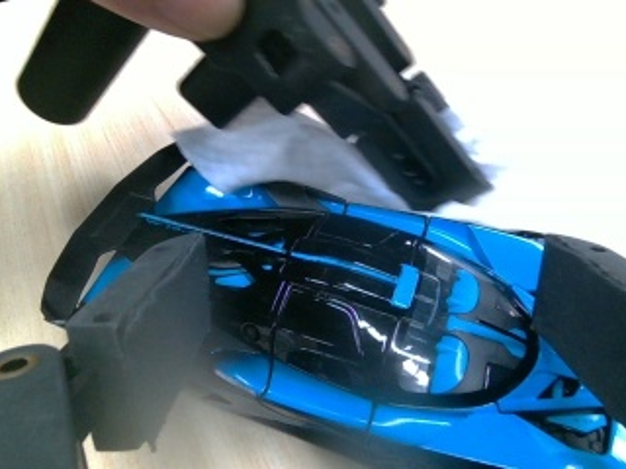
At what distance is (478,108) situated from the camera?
0.190 meters

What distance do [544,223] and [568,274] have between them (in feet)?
0.240

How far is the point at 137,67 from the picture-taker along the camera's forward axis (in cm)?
24.3

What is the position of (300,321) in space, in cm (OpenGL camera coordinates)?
(-0.3, -2.1, -10.1)

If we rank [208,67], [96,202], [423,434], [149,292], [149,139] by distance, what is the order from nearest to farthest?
[149,292]
[423,434]
[208,67]
[96,202]
[149,139]

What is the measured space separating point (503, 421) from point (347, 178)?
72mm

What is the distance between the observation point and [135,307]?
0.207 feet

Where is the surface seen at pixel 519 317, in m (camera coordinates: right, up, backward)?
(0.043, -0.017, -0.087)

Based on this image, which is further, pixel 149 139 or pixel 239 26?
pixel 149 139

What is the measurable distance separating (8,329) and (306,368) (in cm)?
10.6

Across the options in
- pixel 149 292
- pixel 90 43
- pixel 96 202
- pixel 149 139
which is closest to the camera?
pixel 149 292

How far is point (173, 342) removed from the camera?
0.240 feet

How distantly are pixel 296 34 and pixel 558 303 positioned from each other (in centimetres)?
7.3

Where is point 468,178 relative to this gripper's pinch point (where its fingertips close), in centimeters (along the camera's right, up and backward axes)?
(2.9, 2.2, -0.5)

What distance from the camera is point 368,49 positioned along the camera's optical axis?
9.6cm

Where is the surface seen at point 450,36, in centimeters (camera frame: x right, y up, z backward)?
(7.7, 11.1, -23.3)

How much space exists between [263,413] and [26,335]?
8.8 centimetres

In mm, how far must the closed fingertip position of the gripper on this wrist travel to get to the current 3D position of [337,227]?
11

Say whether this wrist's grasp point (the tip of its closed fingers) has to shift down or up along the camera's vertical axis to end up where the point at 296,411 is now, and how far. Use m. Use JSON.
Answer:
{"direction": "down", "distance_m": 0.034}

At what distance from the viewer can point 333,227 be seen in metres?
0.113

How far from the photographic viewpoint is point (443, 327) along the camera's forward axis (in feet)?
0.317

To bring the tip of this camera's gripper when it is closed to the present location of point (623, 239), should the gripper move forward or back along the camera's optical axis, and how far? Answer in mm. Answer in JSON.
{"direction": "forward", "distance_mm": 26}

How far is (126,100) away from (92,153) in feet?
0.136

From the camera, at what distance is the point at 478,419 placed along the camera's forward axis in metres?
0.087

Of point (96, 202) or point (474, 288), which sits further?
point (96, 202)

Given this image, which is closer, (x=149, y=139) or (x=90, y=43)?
(x=90, y=43)

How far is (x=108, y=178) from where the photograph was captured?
184 millimetres
